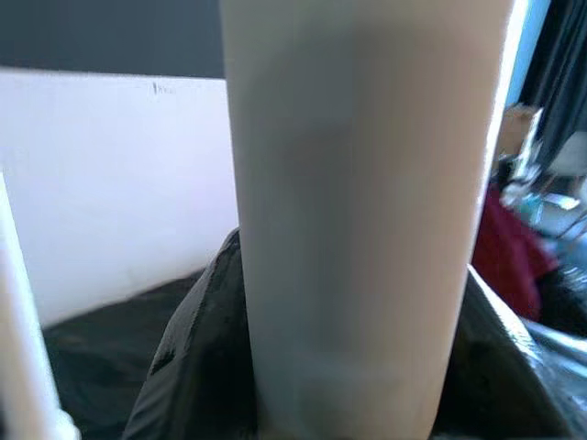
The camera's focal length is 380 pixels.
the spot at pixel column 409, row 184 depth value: 2.4 inches.
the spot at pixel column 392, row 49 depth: 2.1 inches.
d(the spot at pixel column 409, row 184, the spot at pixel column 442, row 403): 1.4 inches.
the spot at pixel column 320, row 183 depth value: 2.5 inches.
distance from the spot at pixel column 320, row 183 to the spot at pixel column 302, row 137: 0.3 inches.
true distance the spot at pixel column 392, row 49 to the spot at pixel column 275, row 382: 2.2 inches.
